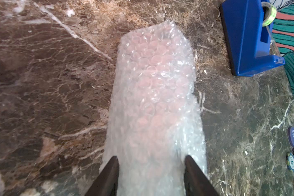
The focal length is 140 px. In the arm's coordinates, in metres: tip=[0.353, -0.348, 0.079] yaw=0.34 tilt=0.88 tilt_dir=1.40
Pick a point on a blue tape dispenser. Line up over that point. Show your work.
Blue tape dispenser: at (249, 28)
Spot straight below the gripper: (150, 162)
Error right in the image ≈ 0.211 m
Error up in the image ≈ 0.179 m
Image right, in the arm's axes = (cos(yaw), sin(yaw)) = (cos(0.34), sin(0.34)) = (0.943, 0.333)
Image up, in the arm's axes = (-sin(yaw), cos(yaw)) = (-0.333, 0.943)
Move = error right * image right + error up * image up = 0.211 * (0.943, 0.333) + 0.179 * (-0.333, 0.943) = (0.139, 0.239) m
Target = tip + move = (0.353, -0.348) + (0.139, 0.239) = (0.492, -0.109) m
Length of the move = sqrt(0.139^2 + 0.239^2) = 0.276 m
Lined up before the move (within 0.02 m)? 0.276 >= 0.02, so no
